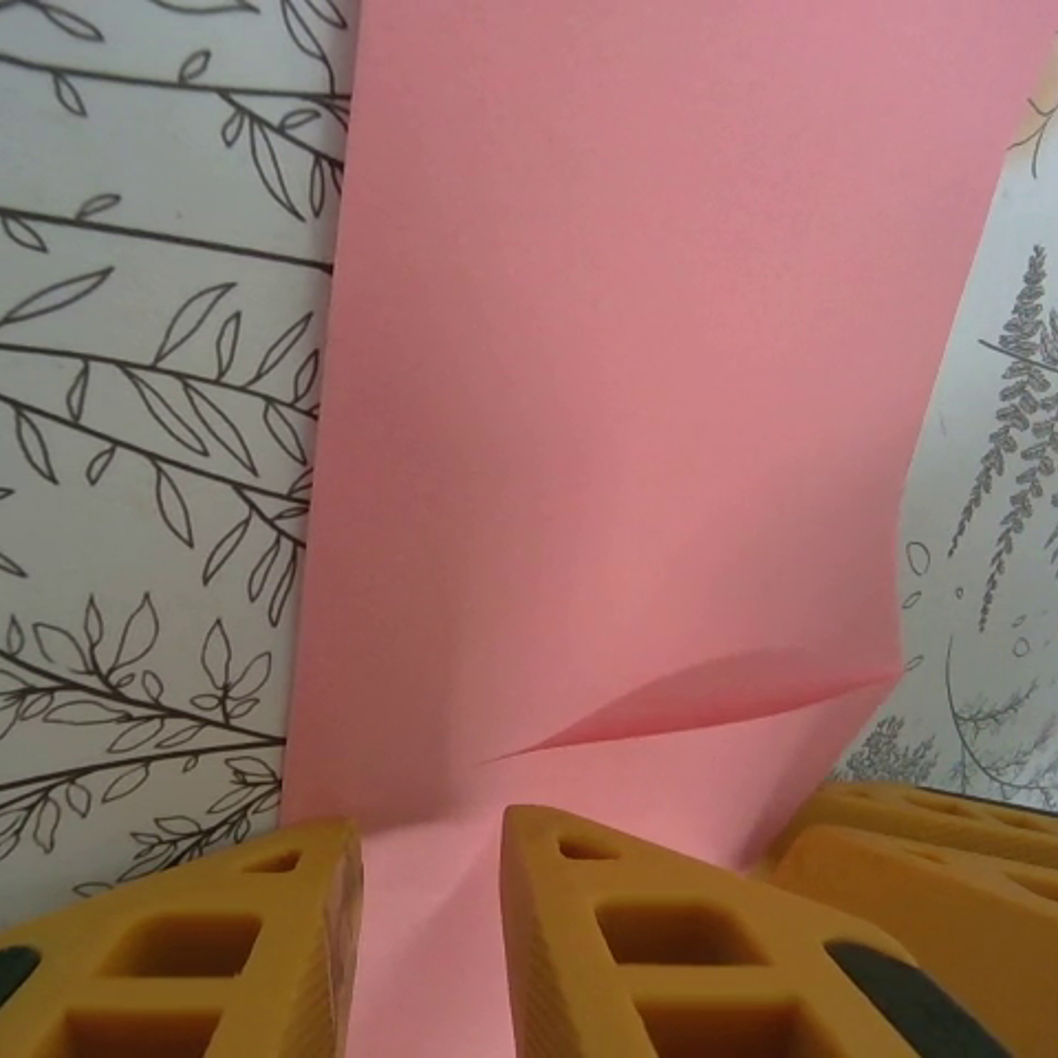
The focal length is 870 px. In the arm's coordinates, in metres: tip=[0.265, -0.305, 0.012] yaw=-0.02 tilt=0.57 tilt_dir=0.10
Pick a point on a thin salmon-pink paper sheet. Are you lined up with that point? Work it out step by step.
Thin salmon-pink paper sheet: at (655, 241)
Spot straight below the gripper: (410, 834)
Error right in the picture ≈ 0.030 m
Error up in the picture ≈ 0.061 m
Picture right, in the arm's axes = (cos(yaw), sin(yaw)) = (cos(-0.02), sin(-0.02)) = (1.000, -0.020)
Picture up, in the arm's axes = (-sin(yaw), cos(yaw)) = (0.020, 1.000)
Move = error right × picture right + error up × picture up = 0.030 × (1.000, -0.020) + 0.061 × (0.020, 1.000) = (0.031, 0.060) m
New position = tip + move = (0.265, -0.305) + (0.031, 0.060) = (0.296, -0.245) m
Length of the move = √(0.031² + 0.060²) = 0.068 m
Lined up (within 0.02 m)? 0.068 ≥ 0.02, so no
